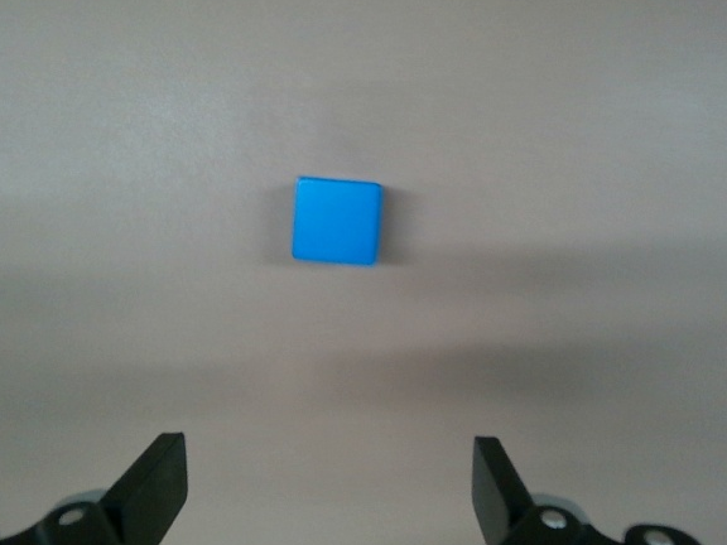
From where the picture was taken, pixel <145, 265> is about 0.346 meters away.
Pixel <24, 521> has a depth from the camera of 0.386 meters.
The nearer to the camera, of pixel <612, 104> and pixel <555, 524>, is pixel <555, 524>.
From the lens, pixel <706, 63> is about 0.306 meters away.
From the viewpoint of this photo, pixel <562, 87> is 0.313 meters away.
